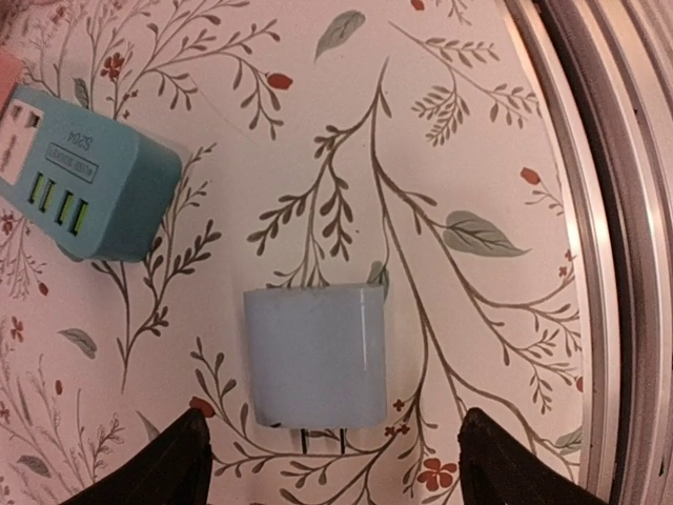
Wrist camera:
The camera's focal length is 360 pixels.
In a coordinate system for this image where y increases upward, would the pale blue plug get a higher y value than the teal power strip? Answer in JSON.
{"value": "no"}
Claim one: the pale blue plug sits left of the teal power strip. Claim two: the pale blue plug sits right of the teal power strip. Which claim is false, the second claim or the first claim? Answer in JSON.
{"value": "the first claim"}
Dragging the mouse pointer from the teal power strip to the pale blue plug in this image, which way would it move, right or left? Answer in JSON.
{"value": "right"}
